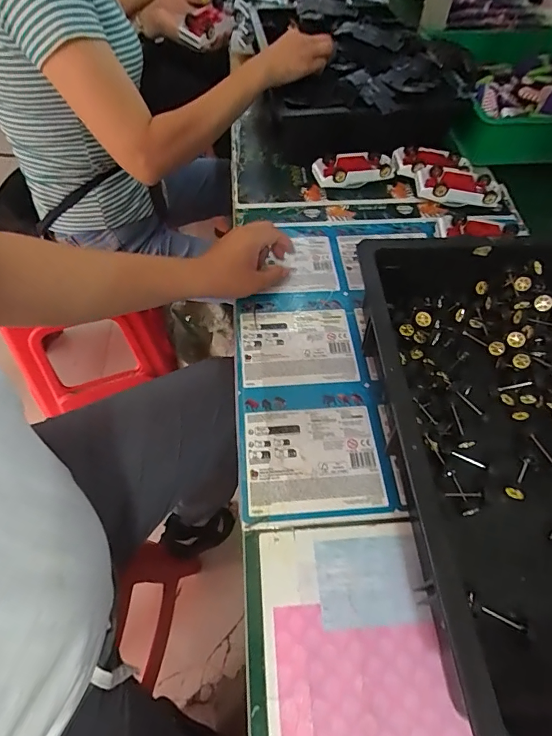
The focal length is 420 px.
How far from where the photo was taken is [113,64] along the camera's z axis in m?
0.526

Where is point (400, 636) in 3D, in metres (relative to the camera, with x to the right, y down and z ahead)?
(0.101, 0.219, 0.342)

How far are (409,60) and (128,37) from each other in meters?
0.436

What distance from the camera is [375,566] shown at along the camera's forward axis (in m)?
0.371

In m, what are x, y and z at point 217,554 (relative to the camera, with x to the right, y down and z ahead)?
(-0.146, 0.466, 1.049)

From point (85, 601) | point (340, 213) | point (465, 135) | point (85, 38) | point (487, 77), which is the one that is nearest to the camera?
point (85, 601)

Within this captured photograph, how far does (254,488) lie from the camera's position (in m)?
0.411

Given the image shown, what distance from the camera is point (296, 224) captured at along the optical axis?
24.95 inches

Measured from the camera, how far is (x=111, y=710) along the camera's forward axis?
43.5cm

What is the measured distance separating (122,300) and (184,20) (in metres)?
0.544

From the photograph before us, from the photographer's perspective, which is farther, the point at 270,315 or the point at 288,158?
the point at 288,158

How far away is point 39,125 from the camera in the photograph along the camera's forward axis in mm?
626

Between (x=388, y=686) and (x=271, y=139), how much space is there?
29.35 inches

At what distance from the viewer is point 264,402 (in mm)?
462

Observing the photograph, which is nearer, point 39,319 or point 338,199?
point 39,319

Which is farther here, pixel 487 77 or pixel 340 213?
pixel 487 77

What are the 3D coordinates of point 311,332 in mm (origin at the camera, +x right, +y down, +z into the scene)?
(44, -44, 516)

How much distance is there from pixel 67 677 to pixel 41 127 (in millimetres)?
701

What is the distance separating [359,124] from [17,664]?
77.3 centimetres

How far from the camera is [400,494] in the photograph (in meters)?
0.410

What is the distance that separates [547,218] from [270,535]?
848 millimetres

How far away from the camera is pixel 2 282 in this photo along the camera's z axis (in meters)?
0.430

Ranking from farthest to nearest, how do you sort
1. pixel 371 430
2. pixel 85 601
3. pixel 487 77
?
pixel 487 77
pixel 371 430
pixel 85 601
